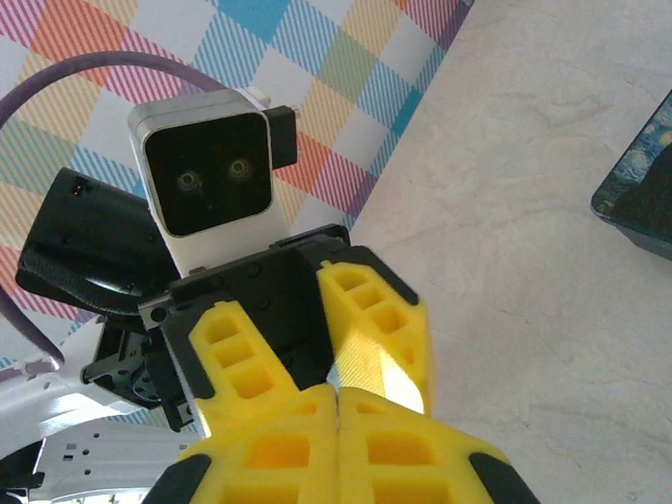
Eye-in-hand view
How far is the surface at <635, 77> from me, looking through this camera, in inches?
16.1 inches
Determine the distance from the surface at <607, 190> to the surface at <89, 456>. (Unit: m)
0.517 metres
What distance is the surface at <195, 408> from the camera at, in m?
0.115 metres
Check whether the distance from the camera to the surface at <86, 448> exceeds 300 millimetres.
Yes
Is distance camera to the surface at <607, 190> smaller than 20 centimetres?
No
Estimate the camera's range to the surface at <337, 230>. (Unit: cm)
19.9 centimetres
